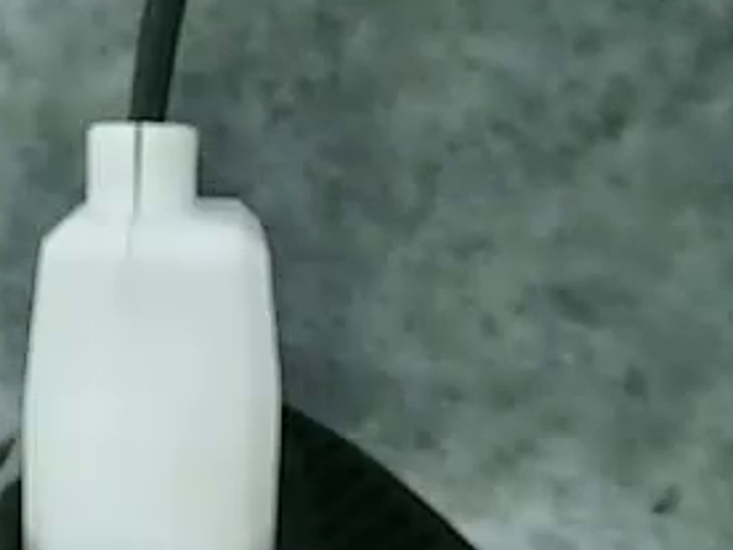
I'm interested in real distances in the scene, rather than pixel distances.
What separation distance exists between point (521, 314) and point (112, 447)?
4.1 centimetres

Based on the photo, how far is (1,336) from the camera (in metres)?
0.115

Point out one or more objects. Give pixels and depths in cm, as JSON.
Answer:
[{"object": "white two-prong plug", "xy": [152, 482], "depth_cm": 9.9}]

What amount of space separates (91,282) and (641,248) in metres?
0.051

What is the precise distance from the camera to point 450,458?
119 mm

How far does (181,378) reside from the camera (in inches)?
3.90

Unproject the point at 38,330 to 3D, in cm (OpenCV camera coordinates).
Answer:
(-2.8, 0.5, 10.0)

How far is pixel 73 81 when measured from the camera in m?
0.111

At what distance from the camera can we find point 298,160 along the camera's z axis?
0.370 feet

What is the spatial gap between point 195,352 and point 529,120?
0.038m

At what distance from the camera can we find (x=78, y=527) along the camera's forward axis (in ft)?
0.322

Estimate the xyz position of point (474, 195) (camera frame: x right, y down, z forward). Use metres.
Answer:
(0.010, -0.007, 0.114)

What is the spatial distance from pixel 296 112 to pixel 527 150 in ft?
0.070

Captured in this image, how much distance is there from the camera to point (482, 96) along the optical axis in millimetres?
112

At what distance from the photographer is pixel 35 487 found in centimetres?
9.8
